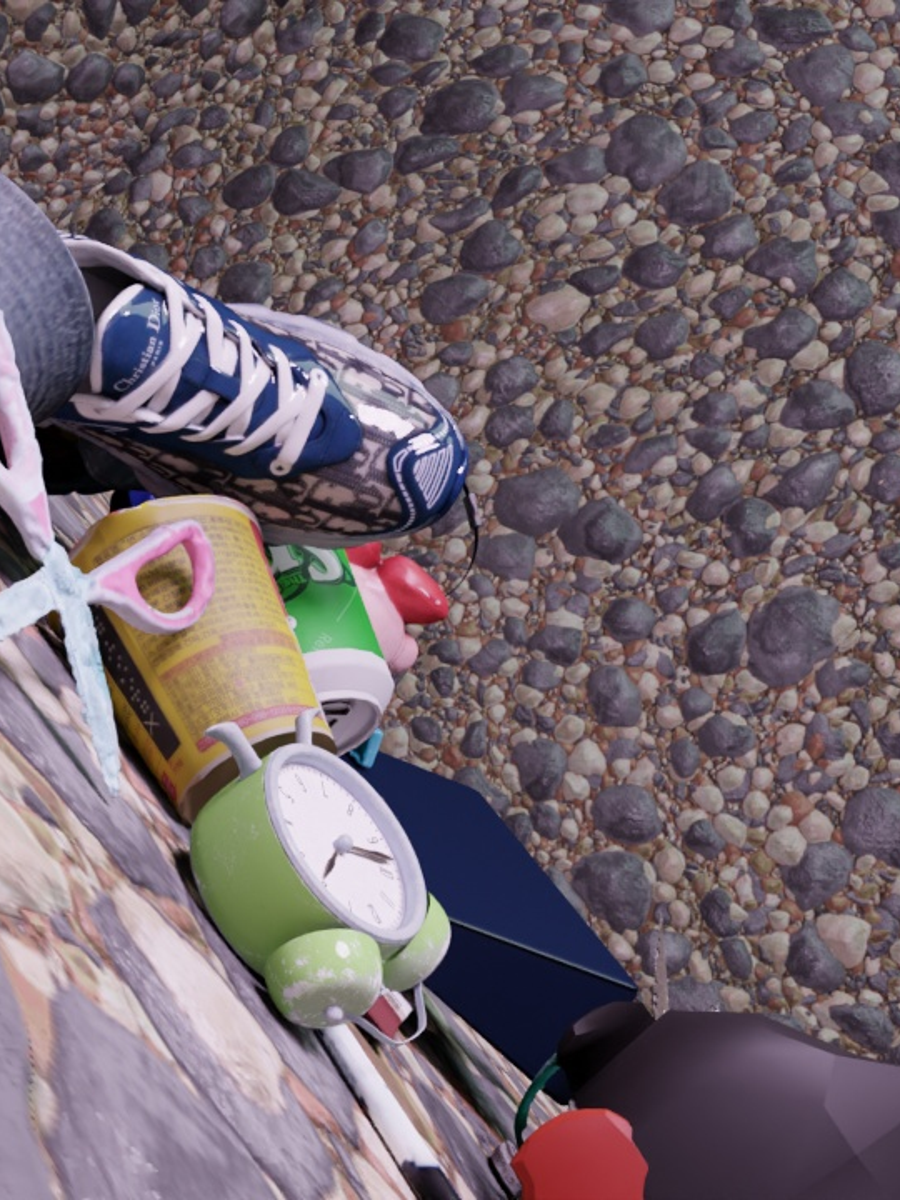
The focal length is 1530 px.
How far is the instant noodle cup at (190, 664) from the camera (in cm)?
62.6
